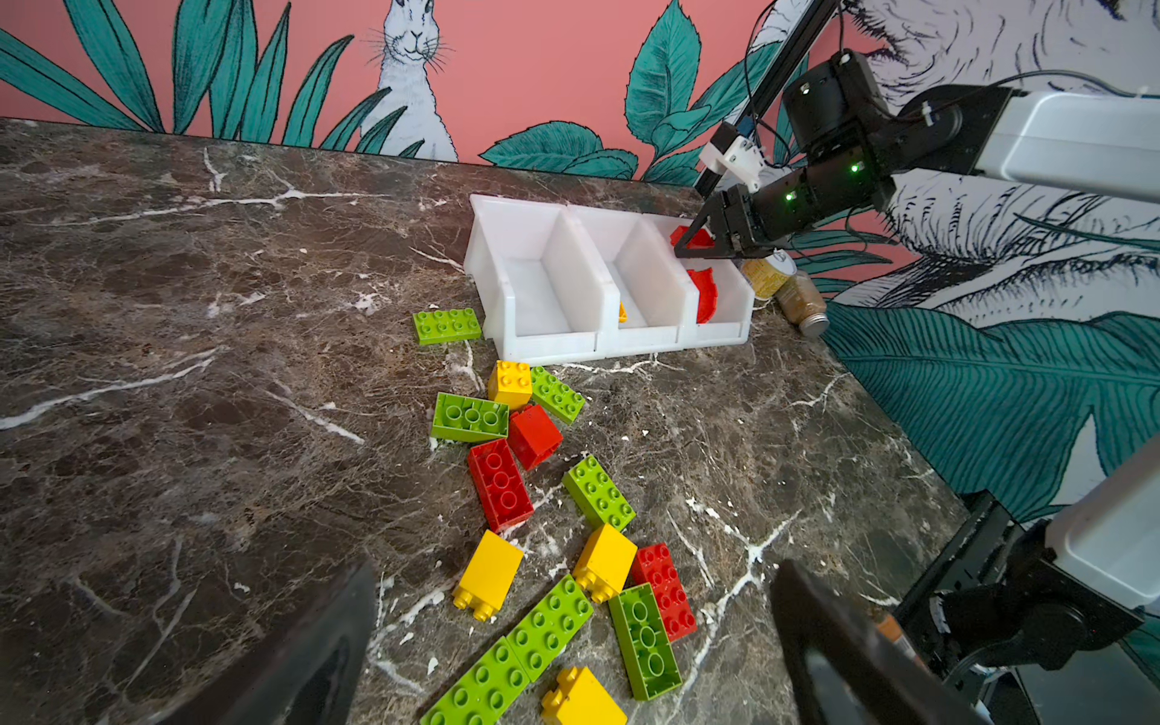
In top-left-origin pixel coordinates, would checking whether the y of the yellow brick at 509,386 exceeds the y of the yellow lego at 481,592 return true?

No.

Using the usual image convention with the origin at the top-left corner, which has a greater row index: the yellow lego at 481,592 or the yellow brick at 509,386?

The yellow lego.

